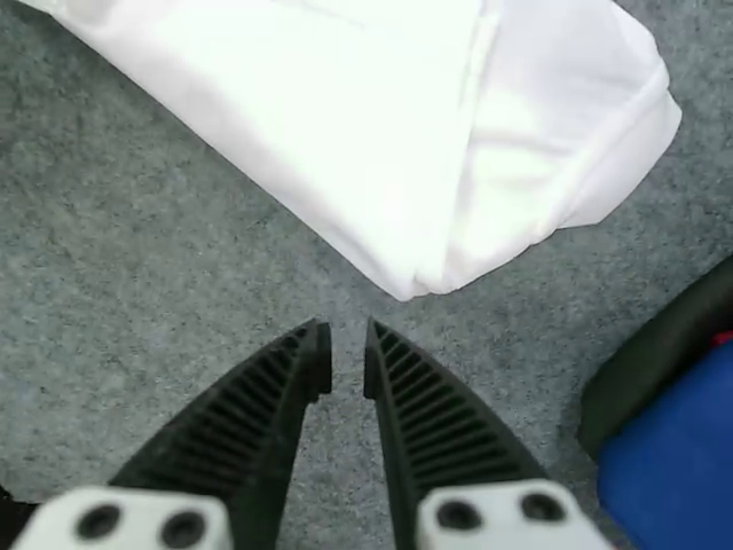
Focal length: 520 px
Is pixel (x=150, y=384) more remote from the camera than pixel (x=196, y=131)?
Yes
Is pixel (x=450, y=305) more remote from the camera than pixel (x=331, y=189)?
Yes
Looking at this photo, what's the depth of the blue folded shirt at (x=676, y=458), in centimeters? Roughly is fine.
Roughly 18cm
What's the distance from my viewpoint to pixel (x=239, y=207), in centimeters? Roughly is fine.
Roughly 19cm
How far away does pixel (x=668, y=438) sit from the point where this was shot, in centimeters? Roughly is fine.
Roughly 18cm
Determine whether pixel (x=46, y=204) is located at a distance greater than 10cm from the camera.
Yes
